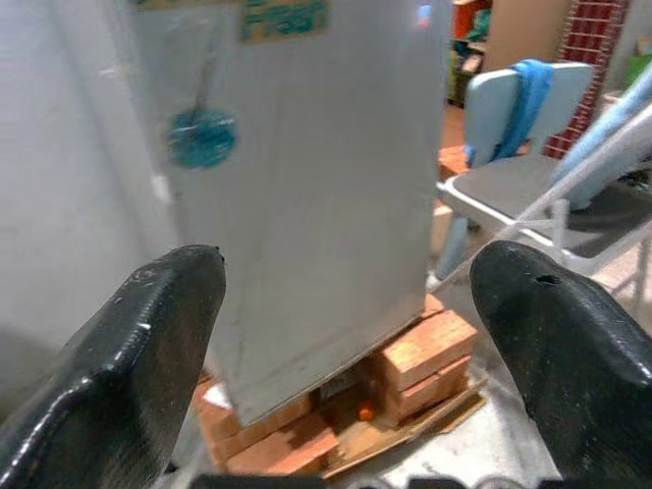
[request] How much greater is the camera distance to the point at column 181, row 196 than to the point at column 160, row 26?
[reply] 8.1 centimeters
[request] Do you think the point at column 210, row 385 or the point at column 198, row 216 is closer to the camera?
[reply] the point at column 198, row 216
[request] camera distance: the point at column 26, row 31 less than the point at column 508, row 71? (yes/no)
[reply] yes
